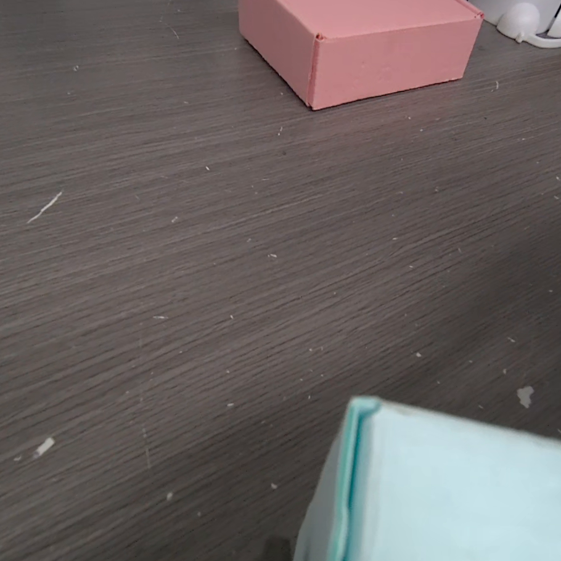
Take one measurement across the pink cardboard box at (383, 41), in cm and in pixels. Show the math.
Real span ~ 16.9 cm
Opposite edges: (249, 41), (473, 41)
Span in pixels = 473 - 249 = 224 px
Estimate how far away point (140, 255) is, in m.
0.194
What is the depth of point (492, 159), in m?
0.282
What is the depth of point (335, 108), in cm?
28.9
